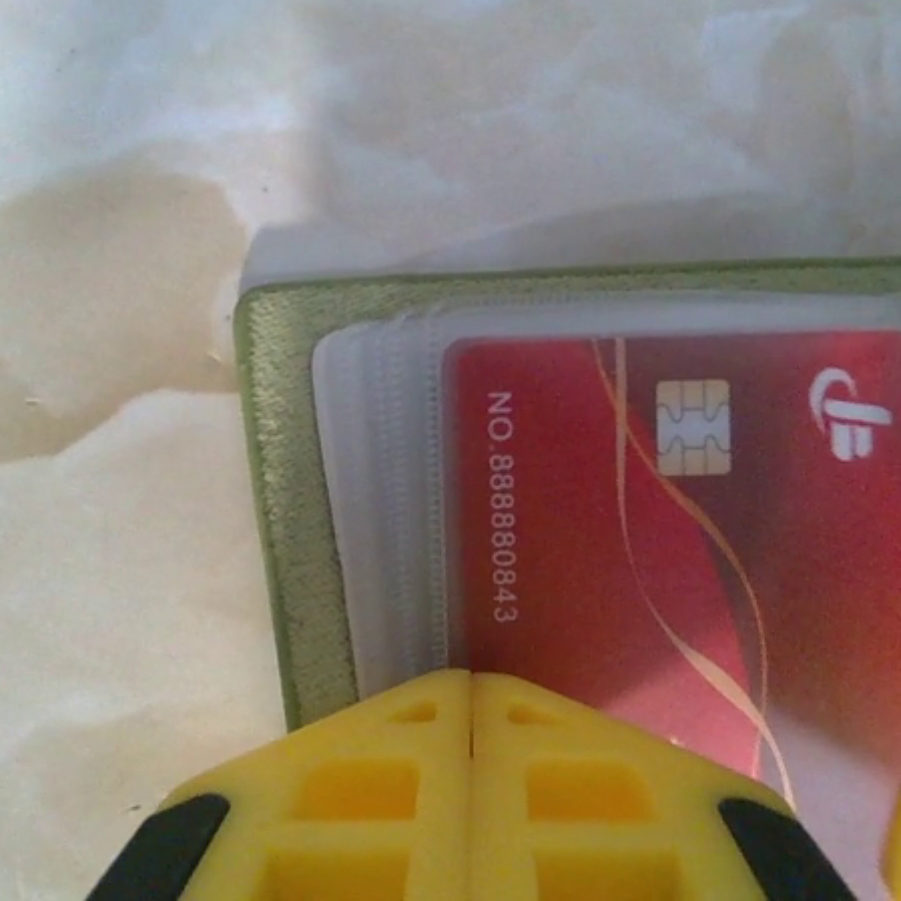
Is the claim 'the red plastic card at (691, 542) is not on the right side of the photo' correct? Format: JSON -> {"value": "no"}
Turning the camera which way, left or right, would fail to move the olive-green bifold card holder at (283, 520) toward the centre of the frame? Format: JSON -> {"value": "right"}
